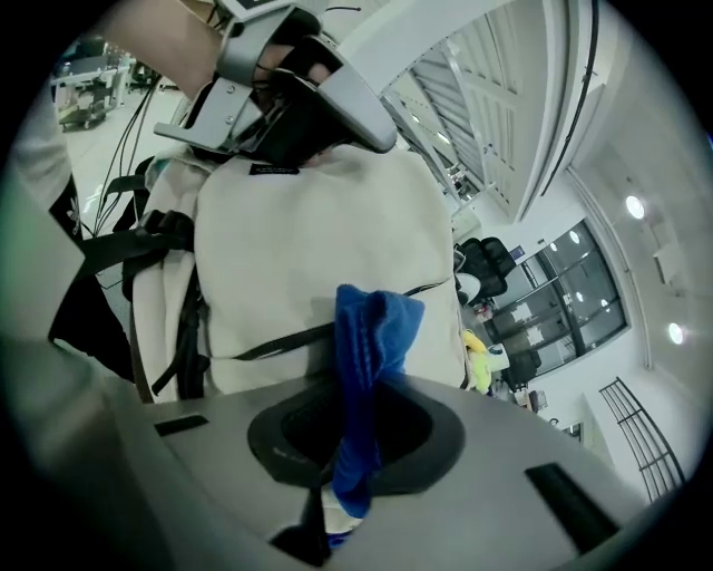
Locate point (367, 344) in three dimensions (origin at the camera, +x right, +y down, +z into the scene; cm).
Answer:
(0.3, 3.1, 8.6)

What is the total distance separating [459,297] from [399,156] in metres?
0.921

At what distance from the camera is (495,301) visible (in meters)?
4.221

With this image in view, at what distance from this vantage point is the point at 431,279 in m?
0.165

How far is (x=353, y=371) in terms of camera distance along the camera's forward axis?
8.3cm

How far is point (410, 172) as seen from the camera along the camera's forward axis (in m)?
0.163

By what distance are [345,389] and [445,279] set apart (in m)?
0.153

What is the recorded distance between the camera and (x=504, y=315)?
406.8 cm

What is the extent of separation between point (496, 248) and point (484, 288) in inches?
13.57

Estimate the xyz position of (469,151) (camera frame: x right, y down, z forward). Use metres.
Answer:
(1.146, -1.424, 1.296)

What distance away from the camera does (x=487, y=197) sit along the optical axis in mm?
4067

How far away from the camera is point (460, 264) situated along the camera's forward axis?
1113 millimetres

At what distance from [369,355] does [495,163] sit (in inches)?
189.29

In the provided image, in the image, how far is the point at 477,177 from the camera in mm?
1726

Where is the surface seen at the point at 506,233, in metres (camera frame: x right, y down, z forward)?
(4.163, -1.495, 3.795)

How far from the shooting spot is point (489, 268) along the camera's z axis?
3.578ft

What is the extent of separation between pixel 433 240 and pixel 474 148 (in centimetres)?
191.0
